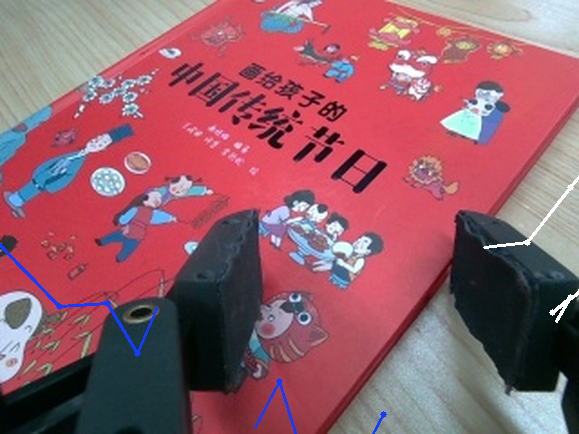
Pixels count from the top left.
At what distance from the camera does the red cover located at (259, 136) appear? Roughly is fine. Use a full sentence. From where the picture was taken, the red cover located at (259, 136) is about 0.14 metres away.
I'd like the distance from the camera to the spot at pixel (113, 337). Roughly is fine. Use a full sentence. The spot at pixel (113, 337) is at a depth of 0.06 metres.
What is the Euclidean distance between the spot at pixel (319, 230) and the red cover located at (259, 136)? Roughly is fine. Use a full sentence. In the real scene, the spot at pixel (319, 230) and the red cover located at (259, 136) are separated by 0.05 metres, point to point.
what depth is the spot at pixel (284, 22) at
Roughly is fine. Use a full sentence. From the viewpoint of this photo, the spot at pixel (284, 22) is 0.18 metres away.
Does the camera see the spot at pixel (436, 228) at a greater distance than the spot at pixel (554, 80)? no
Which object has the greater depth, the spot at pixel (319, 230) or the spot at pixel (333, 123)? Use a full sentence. Checking the spot at pixel (319, 230) against the spot at pixel (333, 123), the farther from the camera turns out to be the spot at pixel (333, 123).
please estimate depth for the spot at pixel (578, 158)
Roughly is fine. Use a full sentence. The distance between the lens and the spot at pixel (578, 158) is 0.12 metres.
